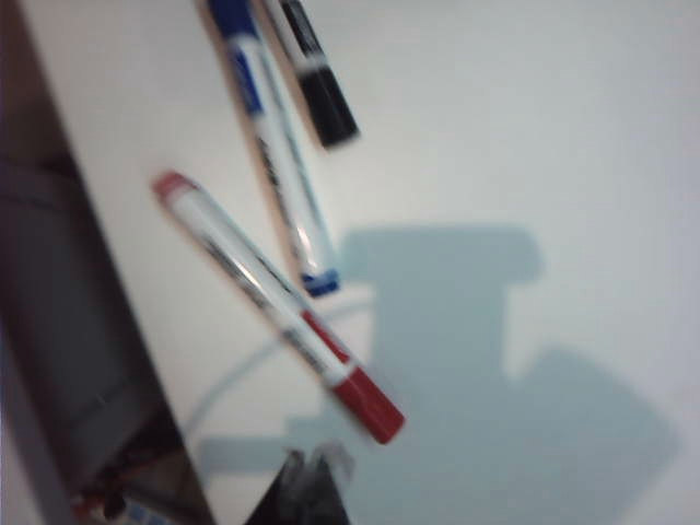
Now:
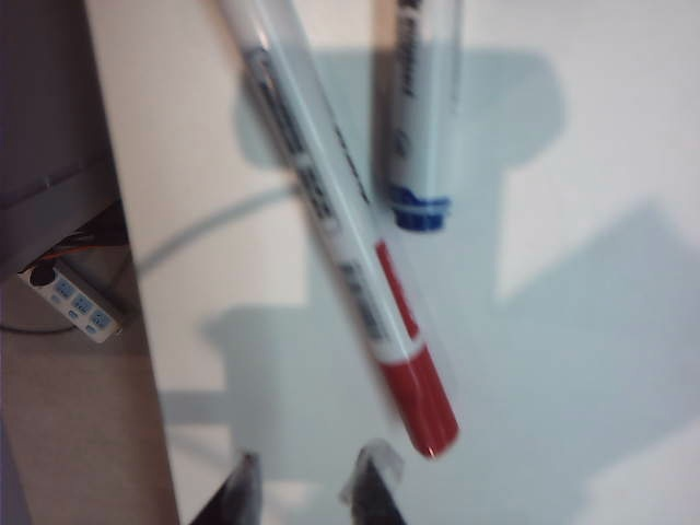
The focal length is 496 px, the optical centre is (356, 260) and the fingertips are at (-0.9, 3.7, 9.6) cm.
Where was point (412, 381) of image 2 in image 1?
[355, 390]
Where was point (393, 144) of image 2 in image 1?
[290, 252]
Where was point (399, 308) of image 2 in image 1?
[330, 347]
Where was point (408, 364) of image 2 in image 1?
[349, 380]
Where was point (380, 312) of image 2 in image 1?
[317, 353]
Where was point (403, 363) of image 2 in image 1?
[345, 381]
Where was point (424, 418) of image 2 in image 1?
[373, 414]
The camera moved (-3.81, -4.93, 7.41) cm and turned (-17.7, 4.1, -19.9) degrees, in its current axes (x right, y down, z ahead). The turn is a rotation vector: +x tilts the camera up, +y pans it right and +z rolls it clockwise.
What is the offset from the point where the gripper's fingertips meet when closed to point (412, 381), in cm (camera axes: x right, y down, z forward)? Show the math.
Same point in image 1: (355, 390)
Lens distortion: small
Without the rotation = (355, 390) rotated by (17.7, -4.1, 19.9) degrees = (303, 223)
Disparity in y = 223 − 381 = -158 px
Pixels from centre = 223 − 260 = -37 px
Depth = (focal length × move down − pixels from centre × move ahead) ÷ disparity = (496 × (-4.93) − (-37) × 7.41) ÷ (-158) = (-2445.28 − (-274.17)) ÷ (-158) = -2171.11 ÷ (-158) = 13.7 cm
Right of the camera = (x − centre x) × depth ÷ focal length = (412 − 356) × 13.7 ÷ 496 = 1.5 cm
Down from the camera = (y − centre y) × depth ÷ focal length = (381 − 260) × 13.7 ÷ 496 = 3.3 cm
From the fingertips = (right, down, depth) − fingertips = (1.5, 3.3, 13.7) − (-0.9, 3.7, 9.6) = (2.4, -0.4, 4.1) cm
Between the fingers? no
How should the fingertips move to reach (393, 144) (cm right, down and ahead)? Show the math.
Same point in image 1: (290, 252)
Lens distortion: small
Without the rotation = (290, 252) rotated by (17.7, -4.1, 19.9) degrees = (284, 64)
Disparity in x = 284 − 393 = -109 px
Pixels from centre = 284 − 356 = -72 px
Depth = (focal length × move right − pixels from centre × move ahead) ÷ disparity = (496 × (-3.81) − (-72) × 7.41) ÷ (-109) = (-1889.76 − (-533.52)) ÷ (-109) = -1356.24 ÷ (-109) = 12.4 cm
Right of the camera = (x − centre x) × depth ÷ focal length = (393 − 356) × 12.4 ÷ 496 = 0.9 cm
Down from the camera = (y − centre y) × depth ÷ focal length = (144 − 260) × 12.4 ÷ 496 = -2.9 cm
From the fingertips = (right, down, depth) − fingertips = (0.9, -2.9, 12.4) − (-0.9, 3.7, 9.6) = (1.8, -6.6, 2.8) cm
Between the fingers? no
